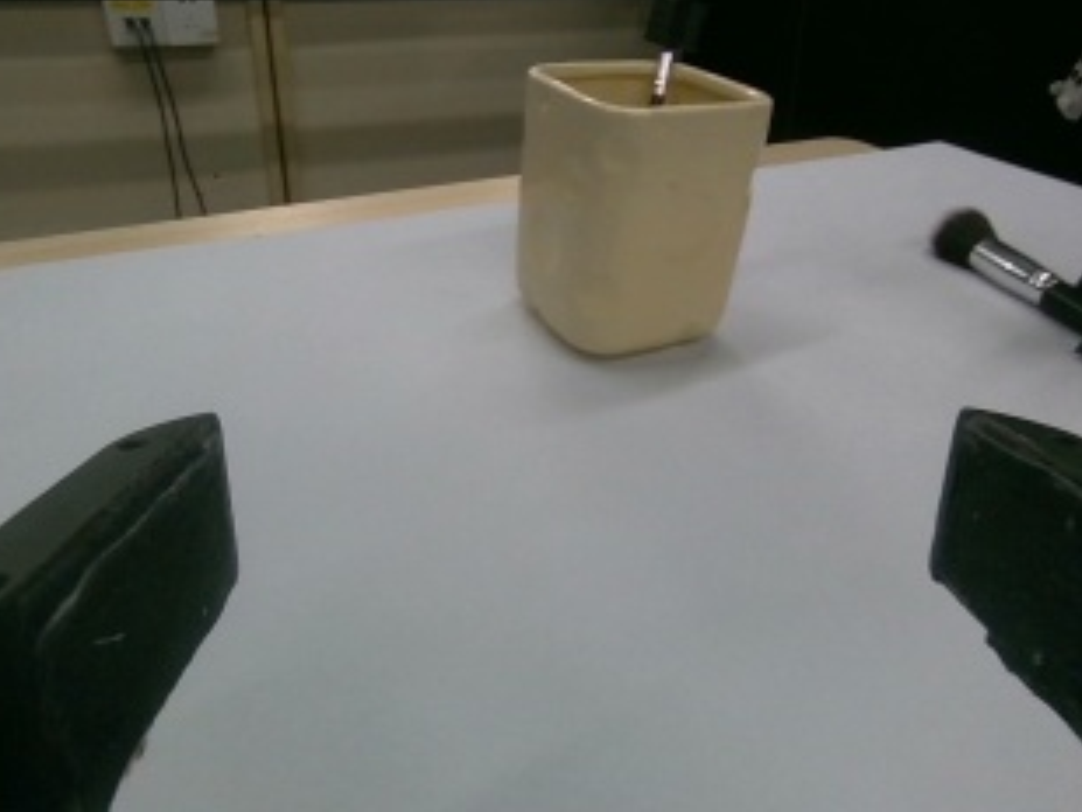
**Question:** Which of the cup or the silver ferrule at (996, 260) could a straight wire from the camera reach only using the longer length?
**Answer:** The silver ferrule.

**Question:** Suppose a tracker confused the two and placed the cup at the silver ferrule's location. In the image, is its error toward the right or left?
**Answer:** Right.

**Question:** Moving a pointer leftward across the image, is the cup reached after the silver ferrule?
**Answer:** Yes.

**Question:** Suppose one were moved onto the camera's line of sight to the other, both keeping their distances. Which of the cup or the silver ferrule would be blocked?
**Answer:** The silver ferrule.

